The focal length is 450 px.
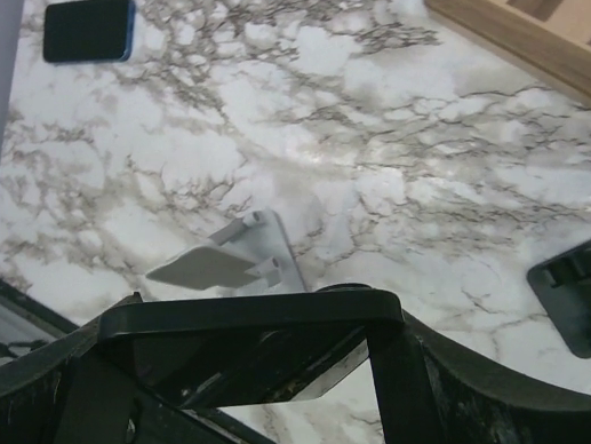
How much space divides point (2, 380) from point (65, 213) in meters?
0.527

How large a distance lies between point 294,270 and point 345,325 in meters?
0.287

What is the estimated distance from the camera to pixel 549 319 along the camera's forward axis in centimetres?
32.2

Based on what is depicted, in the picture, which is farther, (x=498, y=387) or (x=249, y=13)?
(x=249, y=13)

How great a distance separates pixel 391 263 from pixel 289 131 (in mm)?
150

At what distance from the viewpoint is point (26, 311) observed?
0.592 meters

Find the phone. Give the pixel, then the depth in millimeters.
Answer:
(88,29), 521 millimeters

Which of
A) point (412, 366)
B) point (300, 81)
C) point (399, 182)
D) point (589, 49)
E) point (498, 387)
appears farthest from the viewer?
point (300, 81)

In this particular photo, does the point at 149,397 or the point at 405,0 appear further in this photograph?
the point at 149,397

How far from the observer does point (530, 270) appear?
0.323 metres

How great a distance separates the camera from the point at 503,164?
33.7cm

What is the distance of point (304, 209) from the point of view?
406 mm

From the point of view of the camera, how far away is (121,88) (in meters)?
0.508

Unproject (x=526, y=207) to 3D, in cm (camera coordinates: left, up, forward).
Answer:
(-16.6, 1.0, 33.0)

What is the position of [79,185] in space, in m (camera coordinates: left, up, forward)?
(0.264, 0.044, 0.538)

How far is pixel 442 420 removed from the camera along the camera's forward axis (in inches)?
3.02

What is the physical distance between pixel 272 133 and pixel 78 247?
0.296 meters

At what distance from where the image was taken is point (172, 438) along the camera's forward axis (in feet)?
1.544
